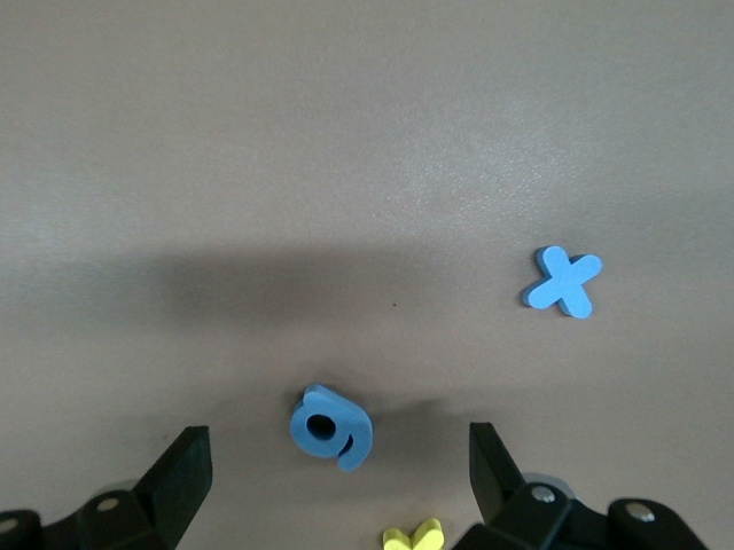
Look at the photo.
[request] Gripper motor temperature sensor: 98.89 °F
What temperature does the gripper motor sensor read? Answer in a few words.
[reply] 98.89 °F
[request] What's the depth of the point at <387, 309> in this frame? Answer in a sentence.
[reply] The camera is separated from the point at <387, 309> by 17.0 cm.
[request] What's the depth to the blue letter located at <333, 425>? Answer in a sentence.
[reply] Measured from the camera, the blue letter located at <333, 425> is 17.4 cm away.
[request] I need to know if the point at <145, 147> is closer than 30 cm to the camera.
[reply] Yes
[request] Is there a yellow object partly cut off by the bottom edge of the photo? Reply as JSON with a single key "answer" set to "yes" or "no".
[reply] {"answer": "yes"}
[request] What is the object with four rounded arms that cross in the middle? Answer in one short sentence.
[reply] It is a blue toy letter shaped like an x.
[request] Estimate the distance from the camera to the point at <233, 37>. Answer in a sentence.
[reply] Measured from the camera, the point at <233, 37> is 16.1 cm away.
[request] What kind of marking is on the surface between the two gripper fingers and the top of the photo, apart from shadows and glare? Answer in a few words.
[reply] A tiny dark speck
